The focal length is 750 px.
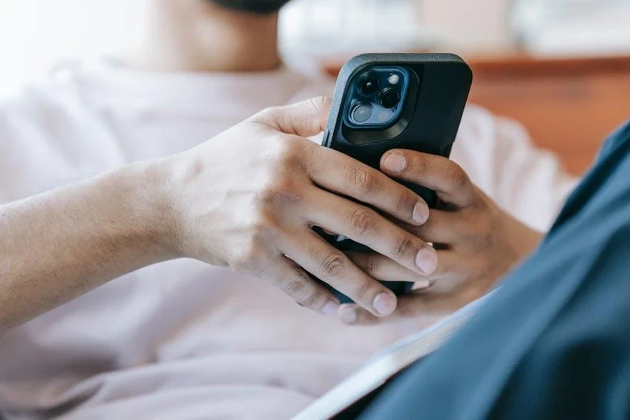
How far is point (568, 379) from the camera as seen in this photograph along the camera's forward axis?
311 mm

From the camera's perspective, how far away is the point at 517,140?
104 centimetres

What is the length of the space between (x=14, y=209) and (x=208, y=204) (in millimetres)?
169

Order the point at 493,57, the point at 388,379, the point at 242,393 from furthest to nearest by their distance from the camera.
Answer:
the point at 493,57, the point at 242,393, the point at 388,379

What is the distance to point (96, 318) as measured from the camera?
2.38 feet

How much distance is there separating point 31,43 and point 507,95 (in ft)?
2.65

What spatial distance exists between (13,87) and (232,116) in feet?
0.95

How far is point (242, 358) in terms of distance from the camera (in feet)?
2.33

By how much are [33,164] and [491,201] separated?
1.48 feet

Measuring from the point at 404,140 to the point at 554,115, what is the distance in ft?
2.94

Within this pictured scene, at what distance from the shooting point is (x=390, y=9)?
1.54m

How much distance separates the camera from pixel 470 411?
0.32 meters

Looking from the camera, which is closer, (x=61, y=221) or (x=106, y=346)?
(x=61, y=221)

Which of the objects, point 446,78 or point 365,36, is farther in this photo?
point 365,36

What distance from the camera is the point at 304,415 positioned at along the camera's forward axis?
50 centimetres

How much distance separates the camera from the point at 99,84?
2.80ft

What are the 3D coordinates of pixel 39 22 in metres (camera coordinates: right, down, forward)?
(-0.41, -0.28, 1.13)

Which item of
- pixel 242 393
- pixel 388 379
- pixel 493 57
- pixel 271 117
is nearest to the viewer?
pixel 388 379

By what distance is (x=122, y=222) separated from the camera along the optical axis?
0.59 metres

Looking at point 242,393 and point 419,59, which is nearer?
point 419,59

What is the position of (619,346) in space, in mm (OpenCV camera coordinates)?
(125, 56, 309)

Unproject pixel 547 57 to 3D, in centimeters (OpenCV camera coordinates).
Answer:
(42, -28, 136)

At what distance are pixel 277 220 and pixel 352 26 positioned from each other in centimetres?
108
